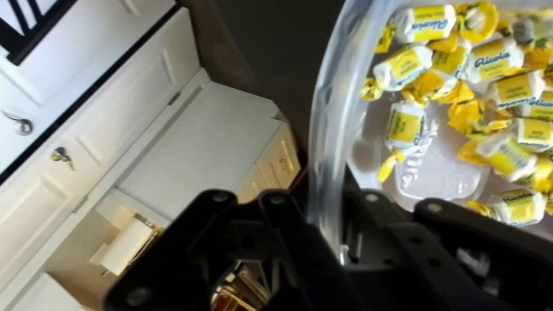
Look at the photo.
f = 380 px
Q: What's the additional depth of pixel (x=17, y=92) compared with pixel (x=433, y=36)?
A: 112.9 centimeters.
Q: Please tell me the depth of pixel (x=211, y=82) as seen from the camera.
A: 228.6 centimeters.
Q: What's the camera's distance to pixel (x=452, y=174)?
A: 20.8 centimeters.
Q: Between pixel (x=17, y=92) and pixel (x=433, y=36), what's the distance?
A: 151.1 centimeters.
Q: How far is it from pixel (x=436, y=262) over to pixel (x=544, y=189)?
A: 14.9 centimeters.
